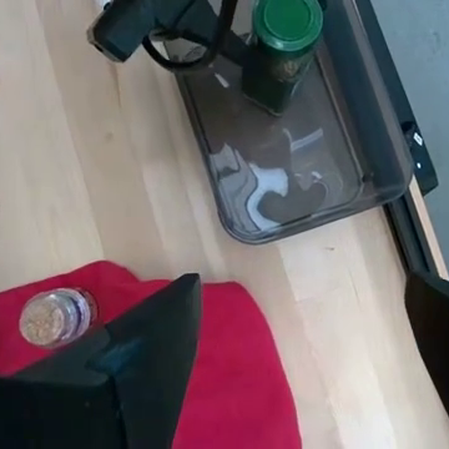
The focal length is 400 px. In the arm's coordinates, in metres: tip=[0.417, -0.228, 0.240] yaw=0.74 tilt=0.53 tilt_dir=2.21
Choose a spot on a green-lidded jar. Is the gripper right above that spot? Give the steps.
Green-lidded jar: pixel (286, 19)
Where the gripper would land: (257, 293)
Gap right in the picture ≈ 0.012 m
Gap up in the picture ≈ 0.170 m
Picture right, in the arm's axes = (cos(yaw), sin(yaw)) = (cos(0.74), sin(0.74)) = (0.738, 0.674)
Picture up, in the arm's axes = (-sin(yaw), cos(yaw)) = (-0.674, 0.738)
Move = gap right × picture right + gap up × picture up = 0.012 × (0.738, 0.674) + 0.170 × (-0.674, 0.738) = (-0.106, 0.134) m
New position = tip + move = (0.417, -0.228) + (-0.106, 0.134) = (0.311, -0.094) m
Distance to move = √((-0.106)² + 0.134²) = 0.171 m
Lined up (within 0.02 m)? 0.171 ≥ 0.02, so no
